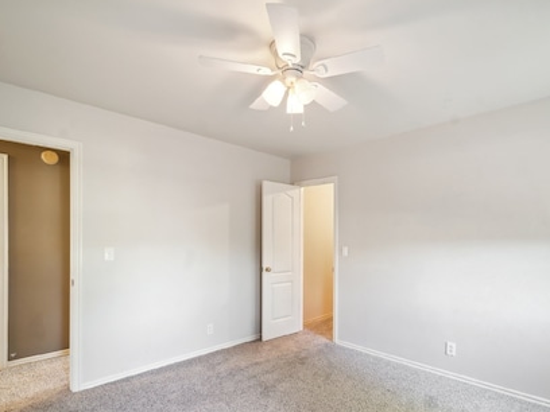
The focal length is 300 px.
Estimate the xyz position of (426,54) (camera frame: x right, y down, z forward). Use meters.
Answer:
(0.94, -0.91, 1.89)

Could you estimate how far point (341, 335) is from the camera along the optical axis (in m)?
3.57

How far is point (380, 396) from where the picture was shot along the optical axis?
7.60ft

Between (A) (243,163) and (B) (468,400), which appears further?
(A) (243,163)

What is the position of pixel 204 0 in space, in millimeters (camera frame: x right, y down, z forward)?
(-319, -960, 1597)

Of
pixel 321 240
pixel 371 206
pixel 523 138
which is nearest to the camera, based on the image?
pixel 523 138

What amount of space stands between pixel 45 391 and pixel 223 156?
9.15 feet

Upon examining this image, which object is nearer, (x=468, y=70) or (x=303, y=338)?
(x=468, y=70)

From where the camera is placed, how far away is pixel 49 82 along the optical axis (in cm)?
252

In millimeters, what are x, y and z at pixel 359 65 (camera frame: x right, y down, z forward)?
(443, -704, 1599)

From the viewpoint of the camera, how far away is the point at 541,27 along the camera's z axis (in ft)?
5.28

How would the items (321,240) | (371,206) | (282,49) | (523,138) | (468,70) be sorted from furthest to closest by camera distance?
(321,240) → (371,206) → (523,138) → (468,70) → (282,49)

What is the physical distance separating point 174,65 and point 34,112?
1345 millimetres

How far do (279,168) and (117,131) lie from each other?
2010mm

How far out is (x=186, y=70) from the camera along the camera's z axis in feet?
7.27

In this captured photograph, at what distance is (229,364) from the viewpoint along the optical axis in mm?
3059

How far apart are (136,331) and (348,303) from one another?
2308mm

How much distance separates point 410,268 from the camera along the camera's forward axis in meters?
3.02

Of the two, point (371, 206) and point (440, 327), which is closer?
point (440, 327)

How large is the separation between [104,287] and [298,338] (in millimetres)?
2328

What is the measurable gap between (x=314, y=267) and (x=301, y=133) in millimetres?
2299

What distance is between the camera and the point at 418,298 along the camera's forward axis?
2.92 m

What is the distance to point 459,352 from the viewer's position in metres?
2.58
